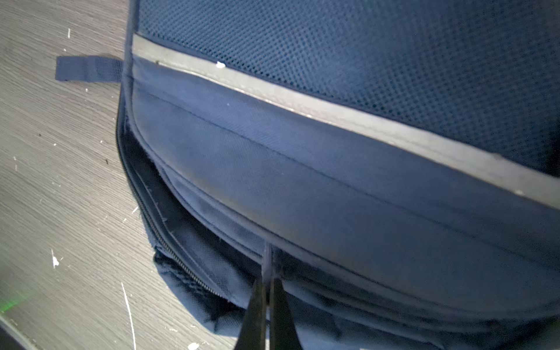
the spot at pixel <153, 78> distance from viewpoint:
10.0 cm
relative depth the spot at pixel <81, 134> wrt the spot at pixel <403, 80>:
15.2 cm
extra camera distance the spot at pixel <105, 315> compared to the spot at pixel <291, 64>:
13.6 cm
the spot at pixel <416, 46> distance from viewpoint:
6.7 cm
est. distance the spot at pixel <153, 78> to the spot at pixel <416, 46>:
11.5 cm
